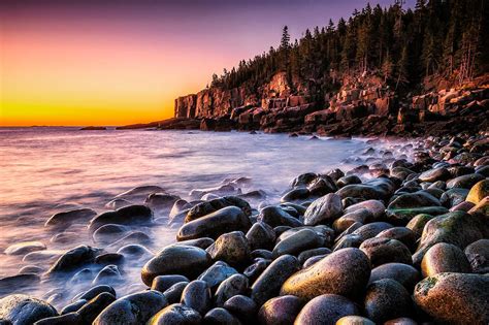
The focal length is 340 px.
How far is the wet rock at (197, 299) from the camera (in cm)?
253.3
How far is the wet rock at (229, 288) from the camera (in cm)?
265.0
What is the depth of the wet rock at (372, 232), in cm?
341.2
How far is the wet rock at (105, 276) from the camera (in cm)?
370.1
